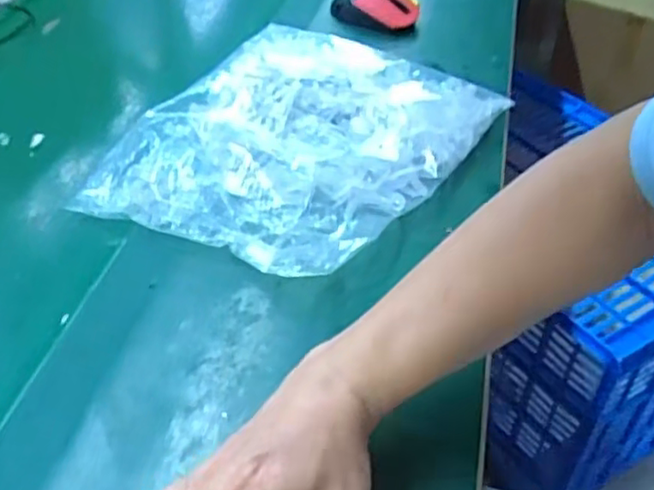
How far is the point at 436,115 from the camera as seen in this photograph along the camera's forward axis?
2.136 feet

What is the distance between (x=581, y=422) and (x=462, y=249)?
0.62 meters

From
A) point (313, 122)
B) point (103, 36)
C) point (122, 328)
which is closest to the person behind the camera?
point (122, 328)

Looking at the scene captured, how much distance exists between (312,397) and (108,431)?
144 millimetres

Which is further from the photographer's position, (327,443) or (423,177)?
(423,177)

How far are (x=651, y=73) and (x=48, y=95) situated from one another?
1295 mm

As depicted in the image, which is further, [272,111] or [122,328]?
[272,111]

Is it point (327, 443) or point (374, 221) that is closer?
point (327, 443)

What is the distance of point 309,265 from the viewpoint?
51.1 cm

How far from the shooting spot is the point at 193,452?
1.358 feet

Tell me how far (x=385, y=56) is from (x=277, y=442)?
1.562ft

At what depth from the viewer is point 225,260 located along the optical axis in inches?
20.91

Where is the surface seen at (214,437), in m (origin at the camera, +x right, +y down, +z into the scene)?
(-0.071, 0.120, 0.419)

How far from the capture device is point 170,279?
51.6 cm

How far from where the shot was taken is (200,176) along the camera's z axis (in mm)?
591

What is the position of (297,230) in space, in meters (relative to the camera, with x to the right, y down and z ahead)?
(-0.024, -0.012, 0.556)

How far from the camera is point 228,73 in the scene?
0.69 m

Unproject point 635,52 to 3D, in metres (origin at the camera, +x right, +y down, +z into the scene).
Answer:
(0.664, -0.416, 1.510)

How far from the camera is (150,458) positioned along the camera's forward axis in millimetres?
410

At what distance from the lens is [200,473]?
343 mm

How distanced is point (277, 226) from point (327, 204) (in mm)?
50

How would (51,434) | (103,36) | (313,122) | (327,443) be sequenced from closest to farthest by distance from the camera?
(327,443) < (51,434) < (313,122) < (103,36)

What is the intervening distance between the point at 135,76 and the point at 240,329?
1071 millimetres
